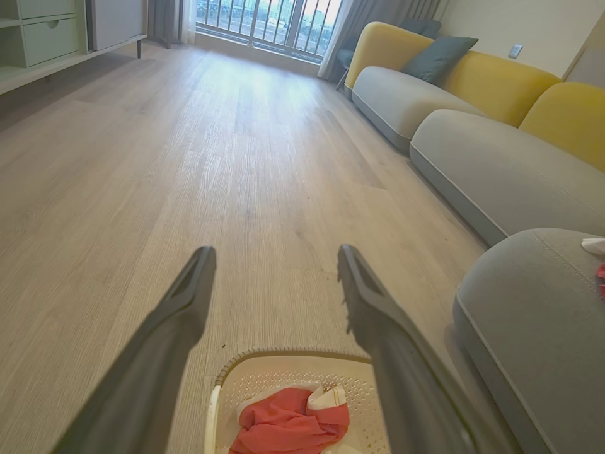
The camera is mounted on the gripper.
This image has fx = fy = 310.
The direct distance between the surface at (121,253) and the surface at (41,34) works out to 963 millimeters.
The distance between the lens and the surface at (121,253) is 727 millimeters.
The surface at (266,28) sits deeper in the scene than the surface at (395,52), by 793 millimeters.
In this image, the depth of the surface at (497,118) is roughly 1965 millimeters.
The surface at (584,350) has a depth from the camera of 489 millimeters.
Looking through the camera, the surface at (41,342) is about 518 millimeters away.
